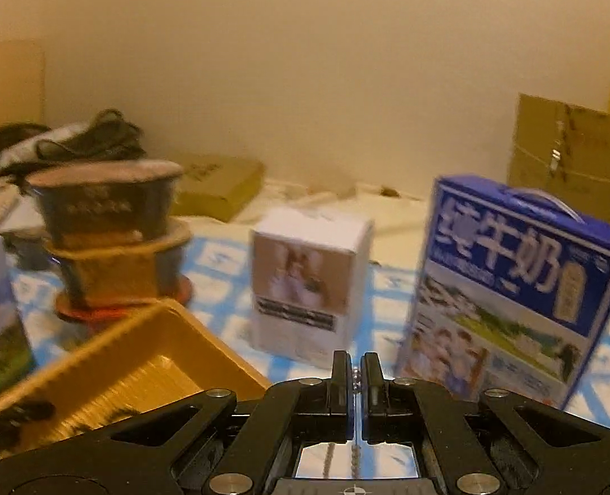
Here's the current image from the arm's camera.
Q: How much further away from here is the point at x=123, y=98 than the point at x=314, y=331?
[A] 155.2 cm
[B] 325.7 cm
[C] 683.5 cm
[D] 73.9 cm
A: D
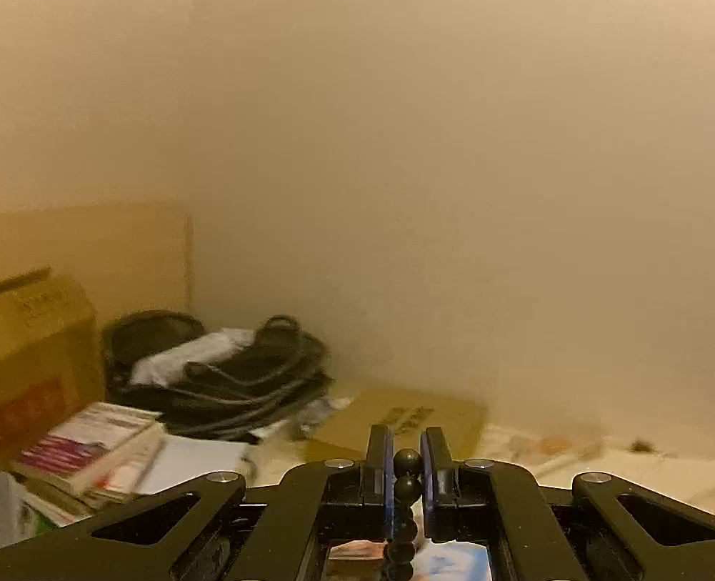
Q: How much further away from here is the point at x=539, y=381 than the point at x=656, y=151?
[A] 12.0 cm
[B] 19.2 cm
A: B
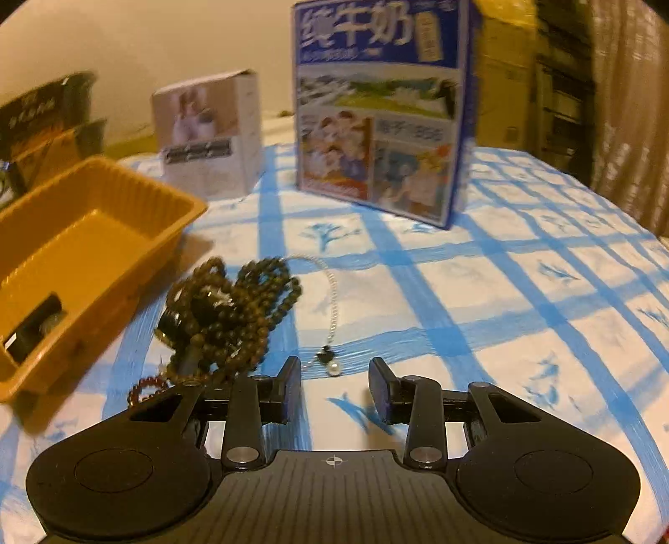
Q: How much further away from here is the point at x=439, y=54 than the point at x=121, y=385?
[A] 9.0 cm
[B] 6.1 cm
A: B
